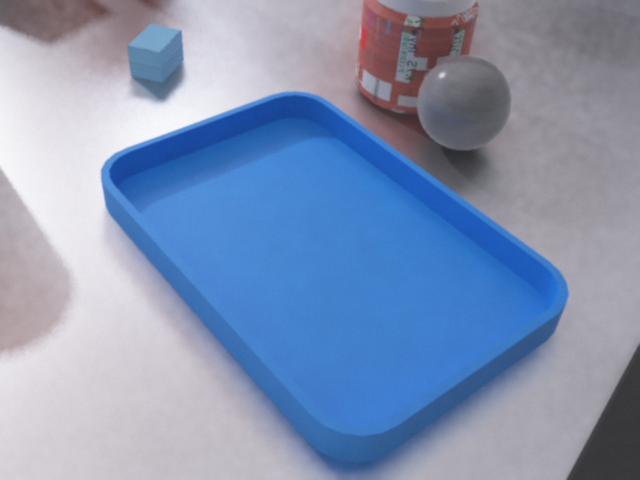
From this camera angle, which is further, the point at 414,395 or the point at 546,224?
the point at 546,224

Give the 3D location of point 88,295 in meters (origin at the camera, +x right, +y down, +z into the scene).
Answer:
(-0.131, 0.031, 0.429)

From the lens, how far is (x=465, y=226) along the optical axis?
47.8cm

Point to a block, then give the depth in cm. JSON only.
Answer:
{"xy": [155, 53], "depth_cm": 58.0}

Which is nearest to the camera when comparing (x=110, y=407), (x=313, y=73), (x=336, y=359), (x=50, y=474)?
(x=50, y=474)

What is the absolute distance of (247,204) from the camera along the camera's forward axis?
1.611 feet

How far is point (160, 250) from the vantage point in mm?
429

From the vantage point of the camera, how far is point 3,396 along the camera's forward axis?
14.81 inches

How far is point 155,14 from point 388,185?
30.6 centimetres

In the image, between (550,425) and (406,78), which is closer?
(550,425)

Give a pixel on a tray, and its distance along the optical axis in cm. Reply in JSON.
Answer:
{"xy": [333, 268], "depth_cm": 45.2}

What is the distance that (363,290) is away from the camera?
0.440 metres

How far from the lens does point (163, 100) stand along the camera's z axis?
580mm

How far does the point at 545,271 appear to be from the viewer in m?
0.437

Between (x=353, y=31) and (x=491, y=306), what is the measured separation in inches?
13.36

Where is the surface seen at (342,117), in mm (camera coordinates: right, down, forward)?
(16, -87, 537)

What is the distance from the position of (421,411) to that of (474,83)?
0.802 feet

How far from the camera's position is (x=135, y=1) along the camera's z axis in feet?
2.292

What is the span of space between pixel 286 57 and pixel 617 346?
36.1cm
